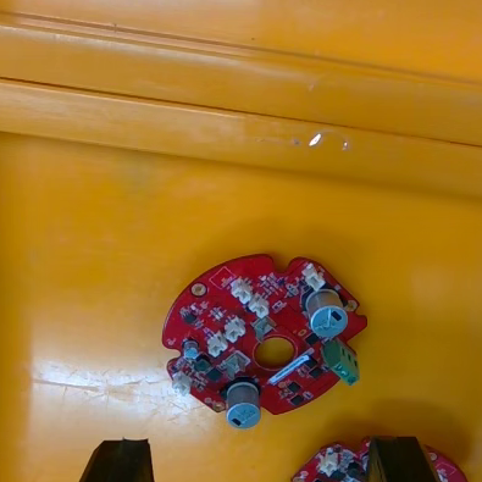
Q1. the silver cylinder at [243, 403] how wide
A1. Probably around 1.5cm.

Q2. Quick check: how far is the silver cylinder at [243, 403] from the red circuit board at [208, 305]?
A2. That's roughly 4.8cm.

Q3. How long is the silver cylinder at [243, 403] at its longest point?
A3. I'd guess 2.1cm.

